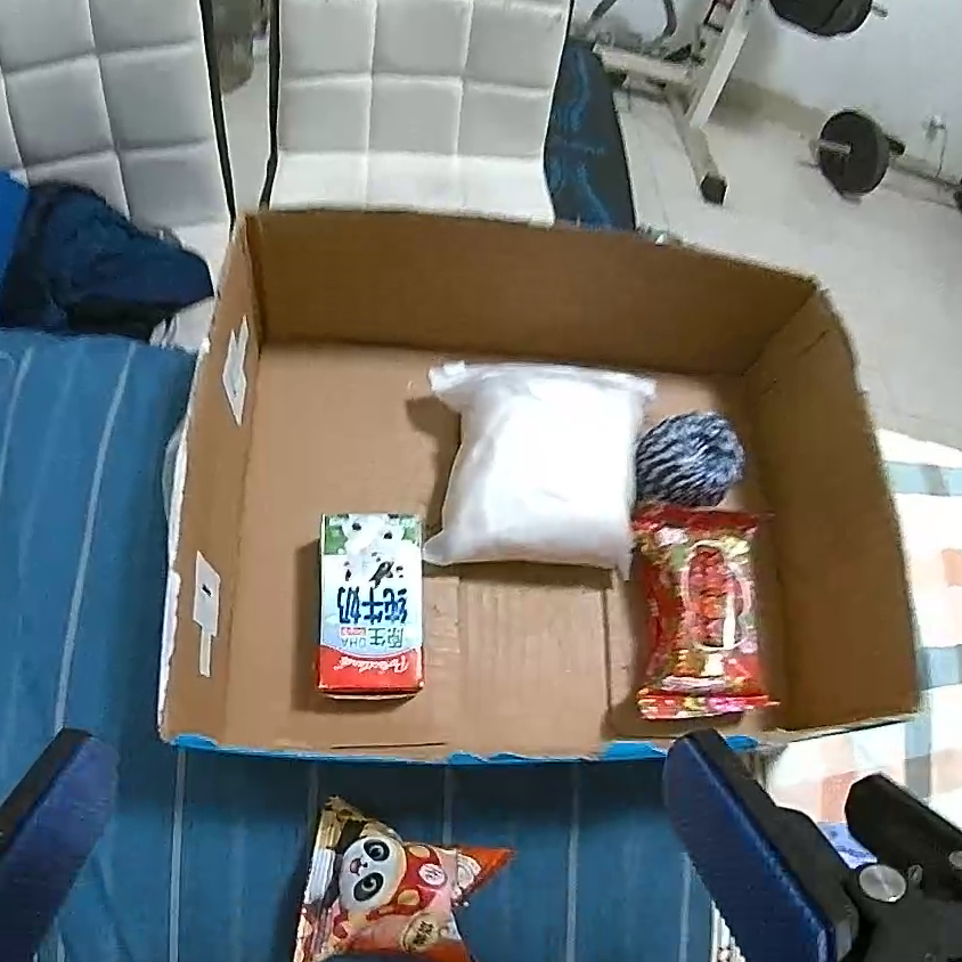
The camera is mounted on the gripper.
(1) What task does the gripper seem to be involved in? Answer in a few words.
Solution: packing items into a box
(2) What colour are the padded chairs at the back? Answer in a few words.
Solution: white or light grey
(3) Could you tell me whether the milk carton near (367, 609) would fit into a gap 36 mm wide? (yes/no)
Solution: no
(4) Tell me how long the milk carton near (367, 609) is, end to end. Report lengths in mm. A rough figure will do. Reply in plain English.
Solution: It's 89 mm long.
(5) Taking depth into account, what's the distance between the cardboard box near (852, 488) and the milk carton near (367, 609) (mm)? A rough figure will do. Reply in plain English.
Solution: roughly 265 mm
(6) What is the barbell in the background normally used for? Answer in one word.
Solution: weightlifting
